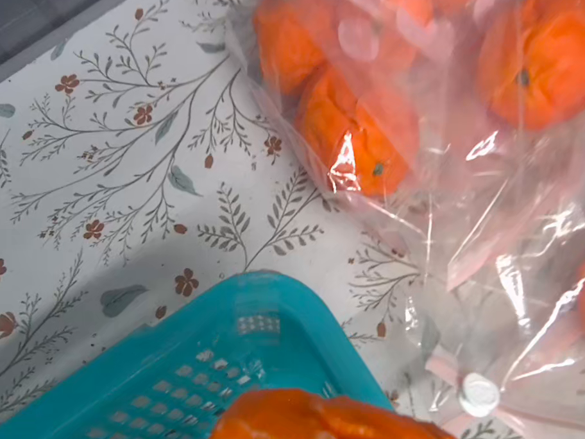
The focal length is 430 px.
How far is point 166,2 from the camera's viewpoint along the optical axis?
0.376m

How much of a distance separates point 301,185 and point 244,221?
0.045 metres

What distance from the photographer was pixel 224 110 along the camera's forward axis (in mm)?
330

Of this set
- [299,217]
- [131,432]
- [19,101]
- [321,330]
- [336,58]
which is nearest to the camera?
[321,330]

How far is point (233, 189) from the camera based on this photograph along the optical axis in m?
0.306

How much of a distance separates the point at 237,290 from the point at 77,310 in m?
0.180

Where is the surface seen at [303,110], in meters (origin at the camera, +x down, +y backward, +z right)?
(-0.058, -0.250, 0.007)

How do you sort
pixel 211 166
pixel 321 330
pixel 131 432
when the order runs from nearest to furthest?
pixel 321 330 → pixel 131 432 → pixel 211 166

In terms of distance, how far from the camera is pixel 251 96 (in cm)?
33.1

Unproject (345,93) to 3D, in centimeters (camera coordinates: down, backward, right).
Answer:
(-6.3, -23.6, 2.9)

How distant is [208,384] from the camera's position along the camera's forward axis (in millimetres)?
196

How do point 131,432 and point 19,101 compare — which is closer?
point 131,432

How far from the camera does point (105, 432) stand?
0.177 m

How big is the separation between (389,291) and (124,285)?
0.573 feet

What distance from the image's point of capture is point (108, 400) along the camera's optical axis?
0.535ft

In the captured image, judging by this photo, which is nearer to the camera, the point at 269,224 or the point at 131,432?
the point at 131,432

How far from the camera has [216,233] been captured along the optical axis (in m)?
0.297

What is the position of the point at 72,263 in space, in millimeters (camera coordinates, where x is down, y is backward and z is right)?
(29, -308, -151)

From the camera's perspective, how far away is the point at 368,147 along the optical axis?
22.9 centimetres

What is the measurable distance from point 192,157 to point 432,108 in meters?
0.170

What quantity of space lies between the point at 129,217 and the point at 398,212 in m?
0.188

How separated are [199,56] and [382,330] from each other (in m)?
0.241
